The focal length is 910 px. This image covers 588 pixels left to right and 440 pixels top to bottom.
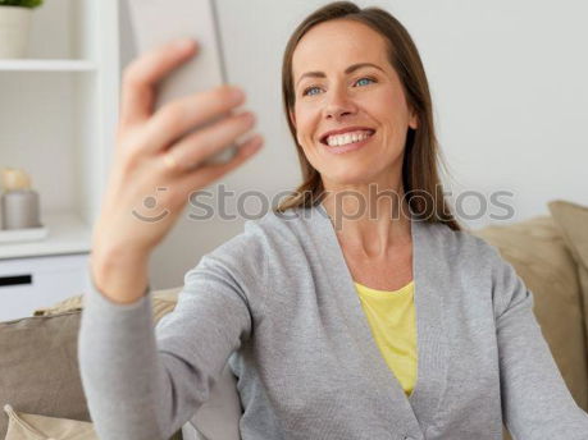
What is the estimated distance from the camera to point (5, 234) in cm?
207

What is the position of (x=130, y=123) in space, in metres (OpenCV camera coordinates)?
(-0.14, -0.08, 0.77)

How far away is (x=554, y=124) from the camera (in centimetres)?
293

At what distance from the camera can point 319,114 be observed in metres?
1.38

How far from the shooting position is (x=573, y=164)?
9.79 ft

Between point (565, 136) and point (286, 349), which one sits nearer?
point (286, 349)

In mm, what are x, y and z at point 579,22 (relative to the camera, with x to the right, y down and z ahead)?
(933, -647, 2931)

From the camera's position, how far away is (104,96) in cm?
206

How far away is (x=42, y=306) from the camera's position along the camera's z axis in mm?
2083

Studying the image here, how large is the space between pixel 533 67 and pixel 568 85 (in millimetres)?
152

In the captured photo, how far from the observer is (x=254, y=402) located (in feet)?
4.34

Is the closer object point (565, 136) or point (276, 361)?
point (276, 361)

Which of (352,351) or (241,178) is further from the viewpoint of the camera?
(241,178)

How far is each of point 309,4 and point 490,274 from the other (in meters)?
1.34

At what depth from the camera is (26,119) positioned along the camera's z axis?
2.39 meters

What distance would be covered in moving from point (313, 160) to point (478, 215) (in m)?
1.52

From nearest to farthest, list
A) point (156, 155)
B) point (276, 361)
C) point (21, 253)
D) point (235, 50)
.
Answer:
1. point (156, 155)
2. point (276, 361)
3. point (21, 253)
4. point (235, 50)

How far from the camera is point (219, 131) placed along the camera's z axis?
29.3 inches

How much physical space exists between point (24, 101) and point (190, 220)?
0.54m

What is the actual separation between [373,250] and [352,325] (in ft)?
0.57

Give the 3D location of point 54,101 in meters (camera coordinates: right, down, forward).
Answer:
(-0.63, -0.31, 2.41)

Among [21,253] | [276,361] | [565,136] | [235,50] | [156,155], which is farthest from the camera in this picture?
[565,136]

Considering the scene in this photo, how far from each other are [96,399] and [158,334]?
187mm
